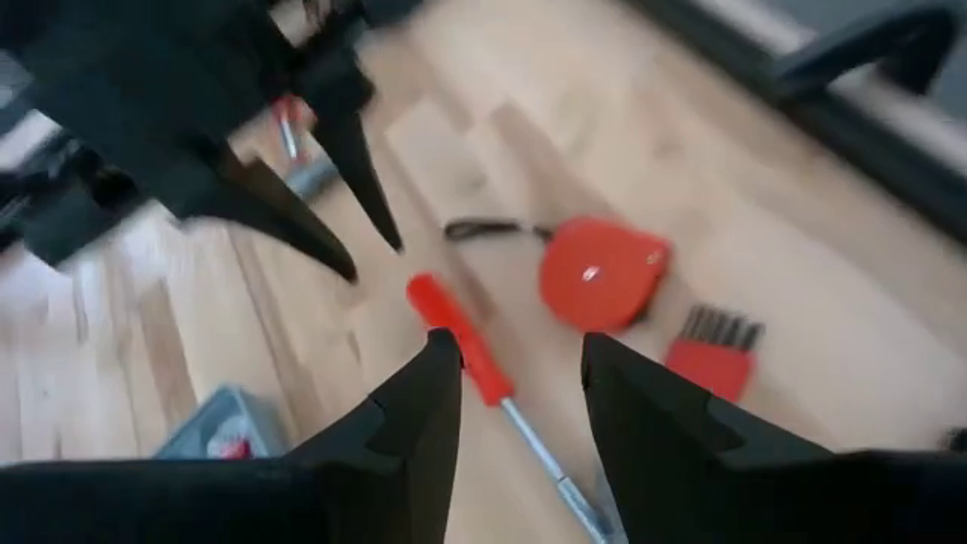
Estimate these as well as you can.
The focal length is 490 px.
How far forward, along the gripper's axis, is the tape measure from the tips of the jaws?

around 0.143 m

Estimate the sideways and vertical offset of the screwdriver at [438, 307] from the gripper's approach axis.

left: 0.034 m, down: 0.065 m

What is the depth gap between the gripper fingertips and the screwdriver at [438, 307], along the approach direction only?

around 0.167 m

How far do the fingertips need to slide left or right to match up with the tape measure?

right: 0.055 m

